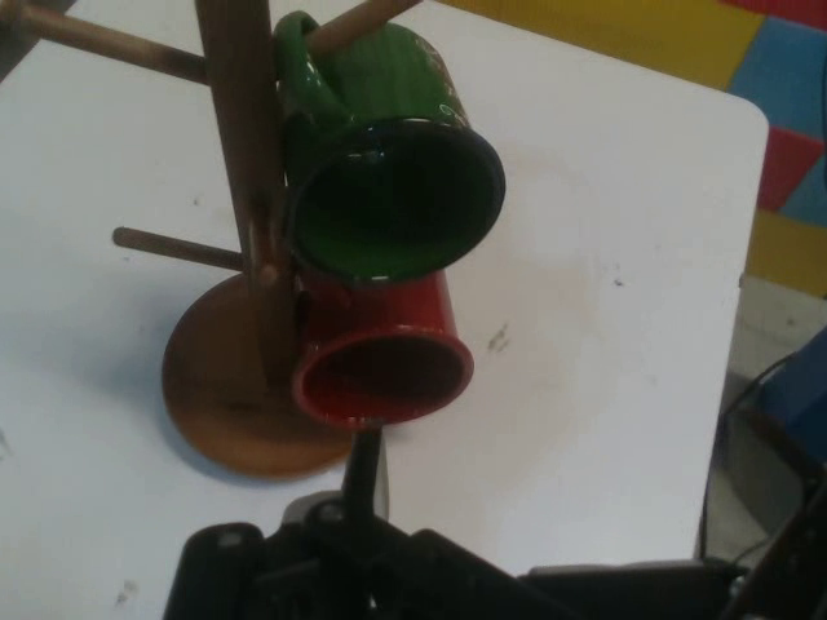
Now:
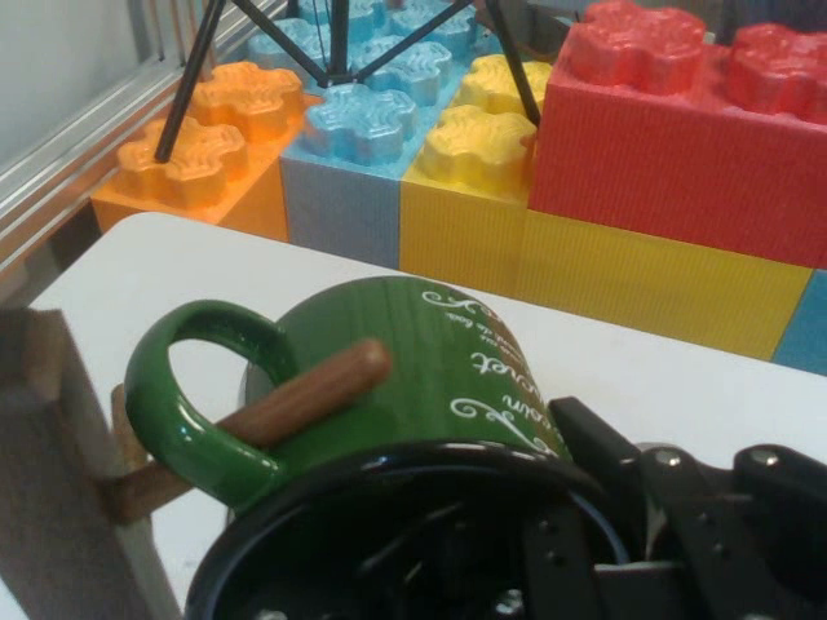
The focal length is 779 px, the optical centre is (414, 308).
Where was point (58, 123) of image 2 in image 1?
out of view
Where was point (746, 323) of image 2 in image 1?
[702, 66]
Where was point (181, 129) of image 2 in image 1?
out of view
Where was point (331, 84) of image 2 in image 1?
out of view
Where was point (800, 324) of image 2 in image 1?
[748, 69]
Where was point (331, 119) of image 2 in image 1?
out of view
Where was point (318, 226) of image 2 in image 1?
out of view
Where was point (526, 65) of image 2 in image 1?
out of view
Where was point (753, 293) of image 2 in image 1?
[712, 37]
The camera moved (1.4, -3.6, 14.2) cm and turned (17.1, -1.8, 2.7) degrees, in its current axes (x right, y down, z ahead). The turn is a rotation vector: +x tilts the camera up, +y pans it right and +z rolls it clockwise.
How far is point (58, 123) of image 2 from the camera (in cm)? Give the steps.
Match in image 1: out of view, so can't triangulate
Depth ≈ 87.6 cm
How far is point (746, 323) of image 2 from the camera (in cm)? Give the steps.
Match in image 1: (702, 66)
Lens distortion: small
Without the rotation = (702, 66) rotated by (-17.1, 1.8, -2.7) degrees = (710, 291)
Disparity in x = 710 − 746 = -36 px
Pixels from centre = 710 − 414 = 296 px
Depth = (focal length × move right − pixels from centre × move ahead) ÷ disparity = (779 × 1.4 − 296 × 14.2) ÷ (-36) = (1090.6 − 4203.2) ÷ (-36) = -3112.6 ÷ (-36) = 86.5 cm
